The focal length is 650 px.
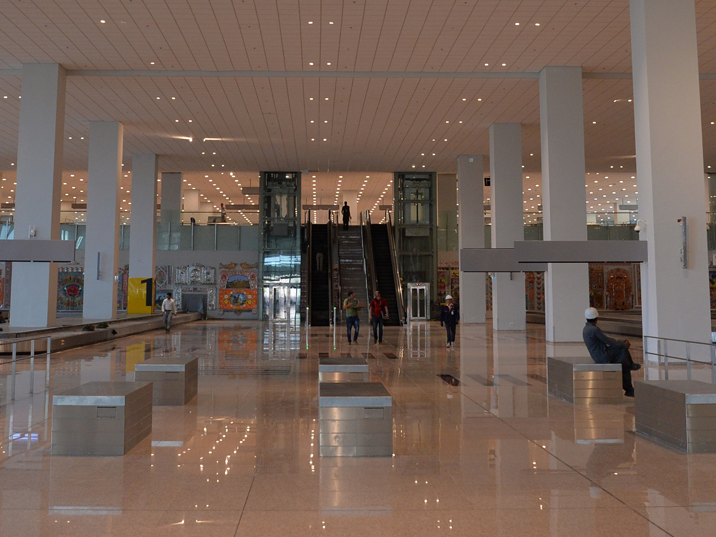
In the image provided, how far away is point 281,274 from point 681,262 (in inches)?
998

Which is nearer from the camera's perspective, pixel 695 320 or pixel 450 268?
pixel 695 320

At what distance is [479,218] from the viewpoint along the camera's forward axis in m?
31.5

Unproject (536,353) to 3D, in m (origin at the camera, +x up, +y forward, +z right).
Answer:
(-2.11, 16.26, 4.43)

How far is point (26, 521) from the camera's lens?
4.16 meters

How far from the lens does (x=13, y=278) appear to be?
1960 cm

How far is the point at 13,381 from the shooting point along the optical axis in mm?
9101

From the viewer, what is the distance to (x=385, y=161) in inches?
1344

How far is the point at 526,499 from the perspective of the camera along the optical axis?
4702mm

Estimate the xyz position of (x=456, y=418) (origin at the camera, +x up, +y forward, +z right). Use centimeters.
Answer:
(-179, 781, 118)

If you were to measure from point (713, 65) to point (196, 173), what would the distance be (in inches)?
1097

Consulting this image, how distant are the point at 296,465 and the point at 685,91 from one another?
1161 cm

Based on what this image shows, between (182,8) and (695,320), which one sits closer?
(695,320)

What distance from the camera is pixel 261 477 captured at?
525 cm

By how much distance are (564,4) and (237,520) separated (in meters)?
14.9

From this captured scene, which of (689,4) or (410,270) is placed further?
(410,270)

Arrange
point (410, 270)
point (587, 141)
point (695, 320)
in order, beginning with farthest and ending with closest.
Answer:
1. point (410, 270)
2. point (587, 141)
3. point (695, 320)

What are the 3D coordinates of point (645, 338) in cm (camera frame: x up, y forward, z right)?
(-134, 1253, 549)

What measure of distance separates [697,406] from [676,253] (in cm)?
757

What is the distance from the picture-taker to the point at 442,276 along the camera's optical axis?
123ft

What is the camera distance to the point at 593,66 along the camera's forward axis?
19.9 meters

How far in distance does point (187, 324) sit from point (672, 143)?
24.1 m

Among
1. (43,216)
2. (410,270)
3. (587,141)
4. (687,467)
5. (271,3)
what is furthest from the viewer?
(410,270)
